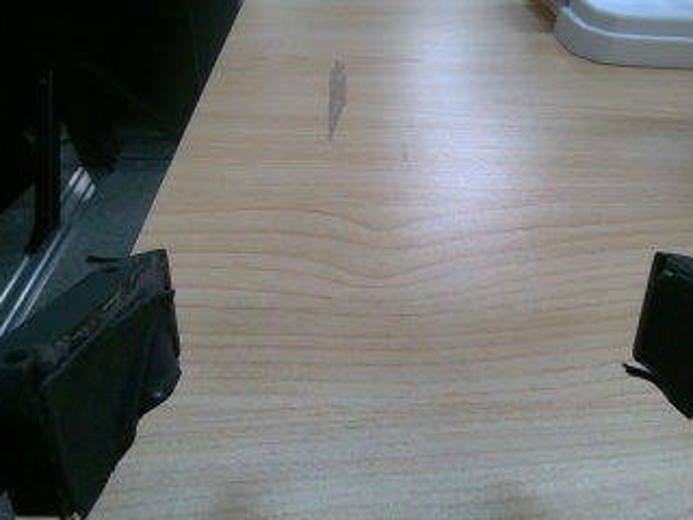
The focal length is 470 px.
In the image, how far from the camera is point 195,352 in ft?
0.452

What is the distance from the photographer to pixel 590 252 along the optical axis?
17.0 centimetres

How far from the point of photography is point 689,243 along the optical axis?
17.5cm

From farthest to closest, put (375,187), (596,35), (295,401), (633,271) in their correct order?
(596,35)
(375,187)
(633,271)
(295,401)

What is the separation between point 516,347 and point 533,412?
0.068 feet

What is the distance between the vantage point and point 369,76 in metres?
0.273

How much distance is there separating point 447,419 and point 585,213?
112mm

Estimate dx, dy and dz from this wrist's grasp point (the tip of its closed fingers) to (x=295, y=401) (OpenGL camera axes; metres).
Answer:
(-0.026, -0.036, -0.016)

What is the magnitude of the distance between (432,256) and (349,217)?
0.036 meters

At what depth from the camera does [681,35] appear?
278 millimetres

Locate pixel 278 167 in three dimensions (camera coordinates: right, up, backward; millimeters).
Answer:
(-29, 40, -205)

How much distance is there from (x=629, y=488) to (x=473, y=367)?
0.153 ft

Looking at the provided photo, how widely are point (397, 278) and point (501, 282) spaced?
35 mm

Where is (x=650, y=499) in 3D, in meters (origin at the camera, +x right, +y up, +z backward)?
(0.073, -0.057, -0.109)

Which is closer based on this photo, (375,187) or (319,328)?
(319,328)

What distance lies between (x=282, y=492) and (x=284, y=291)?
0.063 metres

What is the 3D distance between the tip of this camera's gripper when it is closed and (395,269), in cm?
5.1

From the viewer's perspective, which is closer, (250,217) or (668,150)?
(250,217)

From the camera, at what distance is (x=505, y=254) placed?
16.9cm

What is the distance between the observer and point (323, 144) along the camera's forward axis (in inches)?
8.63

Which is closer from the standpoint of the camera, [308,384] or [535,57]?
[308,384]

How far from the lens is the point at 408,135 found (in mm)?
226

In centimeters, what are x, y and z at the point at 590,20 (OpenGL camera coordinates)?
(15.3, 15.0, -28.9)

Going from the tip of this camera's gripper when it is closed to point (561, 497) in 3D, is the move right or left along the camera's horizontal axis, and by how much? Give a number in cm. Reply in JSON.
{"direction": "right", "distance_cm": 3.9}

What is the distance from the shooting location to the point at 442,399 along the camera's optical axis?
0.419ft

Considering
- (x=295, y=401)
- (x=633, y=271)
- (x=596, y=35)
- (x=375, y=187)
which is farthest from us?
(x=596, y=35)

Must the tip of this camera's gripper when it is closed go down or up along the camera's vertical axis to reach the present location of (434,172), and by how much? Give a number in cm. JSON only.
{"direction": "up", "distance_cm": 4.0}
